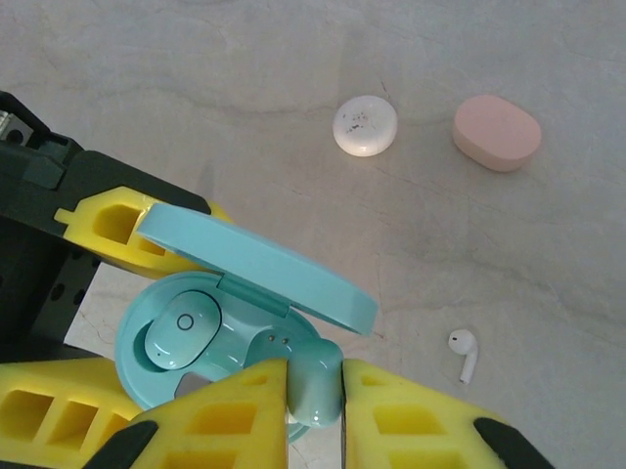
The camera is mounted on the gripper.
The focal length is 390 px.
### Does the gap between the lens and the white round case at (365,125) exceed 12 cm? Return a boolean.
true

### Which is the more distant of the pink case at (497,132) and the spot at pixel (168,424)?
the pink case at (497,132)

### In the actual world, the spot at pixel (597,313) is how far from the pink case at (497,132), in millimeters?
around 132 mm

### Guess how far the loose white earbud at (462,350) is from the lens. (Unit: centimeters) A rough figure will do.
around 24 cm

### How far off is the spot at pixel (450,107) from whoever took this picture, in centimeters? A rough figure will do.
around 30 cm

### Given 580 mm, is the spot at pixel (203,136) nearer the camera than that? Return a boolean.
true

